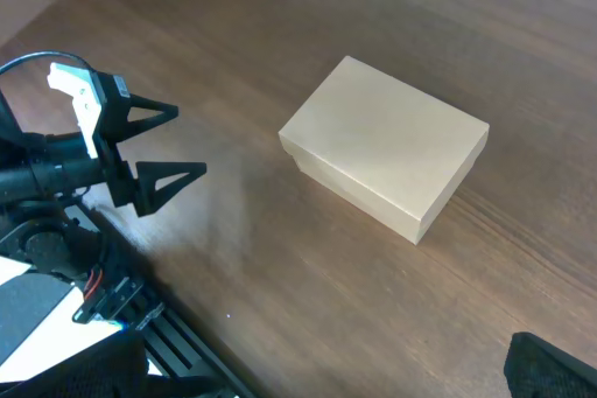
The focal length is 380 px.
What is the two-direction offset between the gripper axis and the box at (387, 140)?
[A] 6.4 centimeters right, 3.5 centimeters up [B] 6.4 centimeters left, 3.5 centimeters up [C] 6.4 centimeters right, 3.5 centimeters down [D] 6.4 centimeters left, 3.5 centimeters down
[C]
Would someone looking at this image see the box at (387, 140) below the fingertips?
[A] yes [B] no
[B]
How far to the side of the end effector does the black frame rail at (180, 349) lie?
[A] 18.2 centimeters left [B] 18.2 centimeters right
[A]
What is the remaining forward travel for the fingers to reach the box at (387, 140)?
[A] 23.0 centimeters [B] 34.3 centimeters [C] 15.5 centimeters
[B]
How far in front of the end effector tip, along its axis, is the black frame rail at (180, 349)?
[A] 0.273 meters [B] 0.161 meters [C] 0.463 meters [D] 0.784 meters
[A]
